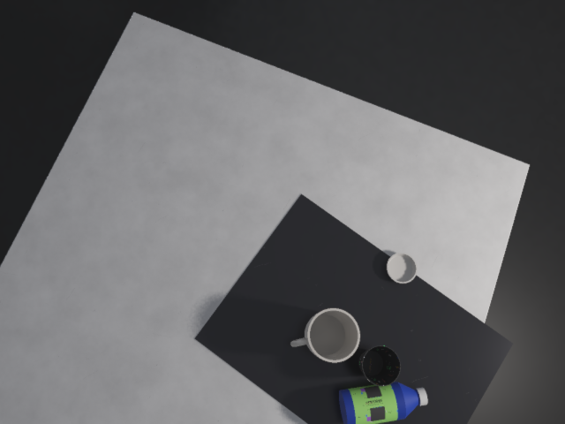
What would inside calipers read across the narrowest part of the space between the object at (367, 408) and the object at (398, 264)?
18.1 cm

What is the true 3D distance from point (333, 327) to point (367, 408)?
15.7 cm

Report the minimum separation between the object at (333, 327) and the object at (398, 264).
12.4 cm

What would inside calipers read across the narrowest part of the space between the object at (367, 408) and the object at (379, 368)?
0.8 cm

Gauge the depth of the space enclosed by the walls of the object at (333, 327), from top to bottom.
9.6 cm

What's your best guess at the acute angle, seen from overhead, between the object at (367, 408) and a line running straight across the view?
8 degrees

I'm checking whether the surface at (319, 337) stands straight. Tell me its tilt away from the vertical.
90 degrees

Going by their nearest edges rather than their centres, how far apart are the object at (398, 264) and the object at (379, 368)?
13.4 cm

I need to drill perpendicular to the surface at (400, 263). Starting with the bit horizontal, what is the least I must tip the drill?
90 degrees

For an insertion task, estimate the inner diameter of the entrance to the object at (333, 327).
8.3 cm

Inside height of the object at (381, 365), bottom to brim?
7.8 cm

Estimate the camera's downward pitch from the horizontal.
76 degrees

